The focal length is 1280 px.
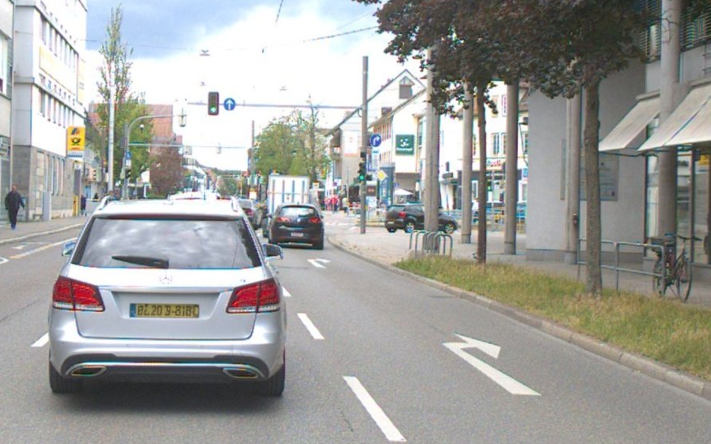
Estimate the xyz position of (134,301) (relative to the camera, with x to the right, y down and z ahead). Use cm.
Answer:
(-151, 52, 870)

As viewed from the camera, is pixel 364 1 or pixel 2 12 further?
pixel 2 12

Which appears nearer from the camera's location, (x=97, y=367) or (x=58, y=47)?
(x=97, y=367)

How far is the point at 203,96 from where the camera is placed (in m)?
57.6

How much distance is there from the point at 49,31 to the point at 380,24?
38881mm

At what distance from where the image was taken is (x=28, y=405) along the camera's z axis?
9269 mm

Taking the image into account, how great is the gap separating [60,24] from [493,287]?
53.0 meters

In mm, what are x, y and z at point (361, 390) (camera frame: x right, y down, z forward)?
(42, 1297, 10421)

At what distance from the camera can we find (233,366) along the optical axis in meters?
8.86

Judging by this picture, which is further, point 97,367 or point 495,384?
point 495,384

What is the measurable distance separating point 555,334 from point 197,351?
8157 millimetres

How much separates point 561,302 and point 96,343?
1082cm

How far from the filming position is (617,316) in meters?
16.0

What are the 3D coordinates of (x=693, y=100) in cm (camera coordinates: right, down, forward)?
(711, -246, 2796)

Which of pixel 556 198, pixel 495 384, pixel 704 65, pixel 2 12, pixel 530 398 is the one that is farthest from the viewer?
pixel 2 12

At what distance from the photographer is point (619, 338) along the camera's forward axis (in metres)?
14.6

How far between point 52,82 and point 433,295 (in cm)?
4865

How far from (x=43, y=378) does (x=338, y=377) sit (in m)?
2.53

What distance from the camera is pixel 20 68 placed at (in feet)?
197

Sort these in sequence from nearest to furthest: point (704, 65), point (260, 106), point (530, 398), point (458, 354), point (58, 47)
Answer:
point (530, 398), point (458, 354), point (704, 65), point (260, 106), point (58, 47)

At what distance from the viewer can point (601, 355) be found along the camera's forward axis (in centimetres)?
1414

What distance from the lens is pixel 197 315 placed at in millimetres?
8842

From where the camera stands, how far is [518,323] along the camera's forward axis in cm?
1762
